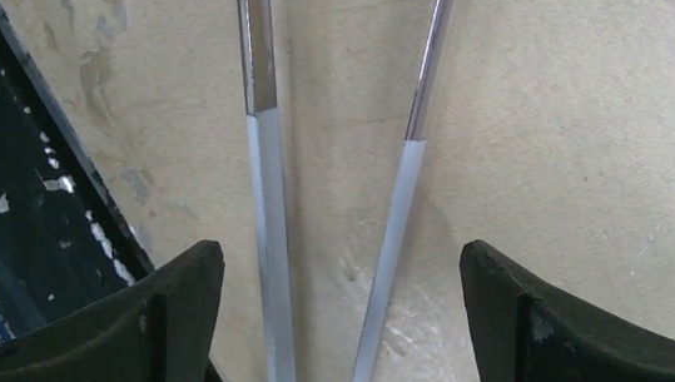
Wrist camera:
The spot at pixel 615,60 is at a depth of 14 centimetres.
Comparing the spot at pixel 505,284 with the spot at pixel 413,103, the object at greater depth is the spot at pixel 413,103.
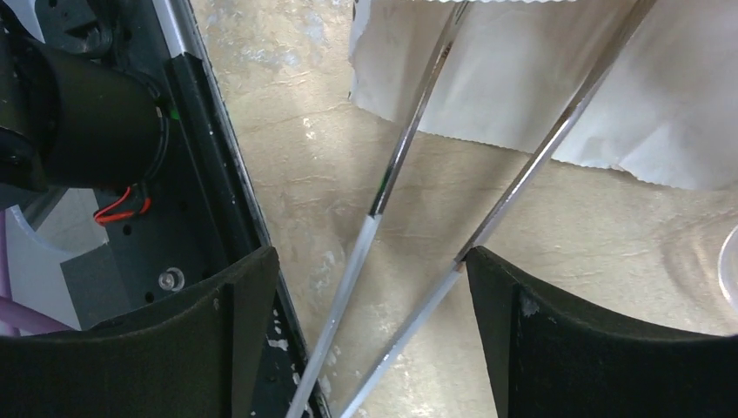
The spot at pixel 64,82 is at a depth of 15 centimetres.
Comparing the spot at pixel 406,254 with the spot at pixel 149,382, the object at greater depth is the spot at pixel 406,254.
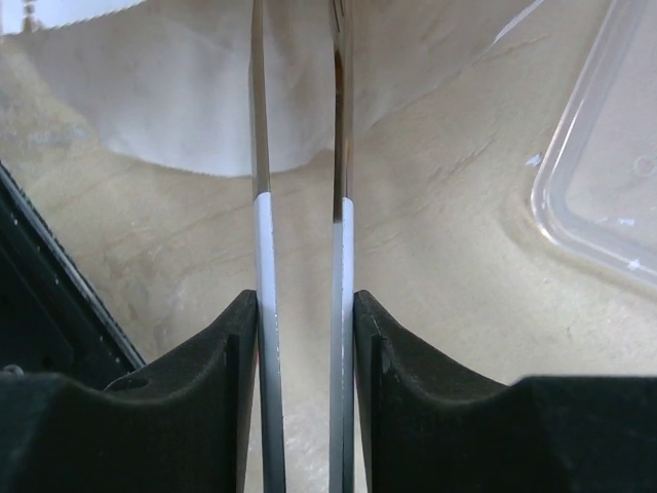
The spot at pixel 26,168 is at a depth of 24 centimetres.
